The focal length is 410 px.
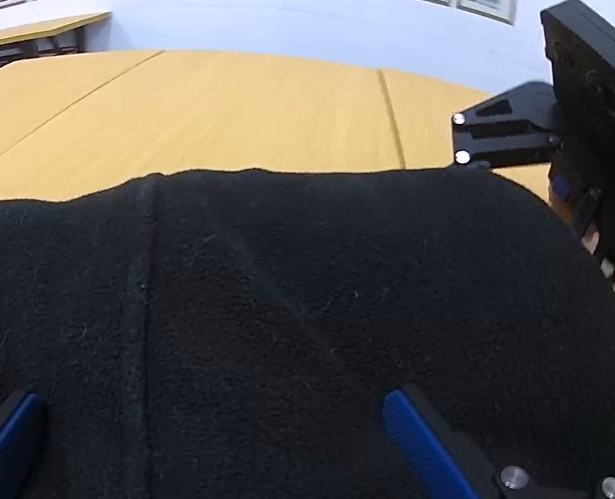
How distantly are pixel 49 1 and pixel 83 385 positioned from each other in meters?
2.057

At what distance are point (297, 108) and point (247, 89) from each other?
3.15 inches

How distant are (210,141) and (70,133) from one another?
0.482 ft

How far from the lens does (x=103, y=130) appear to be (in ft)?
1.180

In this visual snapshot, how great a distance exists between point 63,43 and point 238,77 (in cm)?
146.7

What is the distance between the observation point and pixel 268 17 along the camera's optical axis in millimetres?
1421

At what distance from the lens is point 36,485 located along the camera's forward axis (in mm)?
82

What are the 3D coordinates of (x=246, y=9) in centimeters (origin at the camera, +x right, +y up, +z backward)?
(-19.0, 94.3, -140.8)

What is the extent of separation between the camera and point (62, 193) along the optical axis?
0.880ft

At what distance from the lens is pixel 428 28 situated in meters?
1.385

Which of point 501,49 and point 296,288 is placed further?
point 501,49

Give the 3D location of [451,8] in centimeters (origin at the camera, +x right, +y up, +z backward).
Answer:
(61.1, 92.2, -133.6)

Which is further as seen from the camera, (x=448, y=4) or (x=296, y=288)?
(x=448, y=4)

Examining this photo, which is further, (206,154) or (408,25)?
(408,25)

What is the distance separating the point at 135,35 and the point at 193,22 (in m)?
0.277

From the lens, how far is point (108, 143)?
13.27 inches

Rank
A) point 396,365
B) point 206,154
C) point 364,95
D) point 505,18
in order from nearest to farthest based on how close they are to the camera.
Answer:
point 396,365
point 206,154
point 364,95
point 505,18

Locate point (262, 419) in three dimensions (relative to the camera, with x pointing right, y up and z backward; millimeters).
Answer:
(-12, -51, -115)

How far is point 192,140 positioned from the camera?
353 millimetres

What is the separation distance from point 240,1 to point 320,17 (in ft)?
1.033

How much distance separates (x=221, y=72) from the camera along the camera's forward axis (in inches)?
21.37

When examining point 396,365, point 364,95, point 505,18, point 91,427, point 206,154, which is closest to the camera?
point 91,427

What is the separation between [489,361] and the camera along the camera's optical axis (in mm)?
139
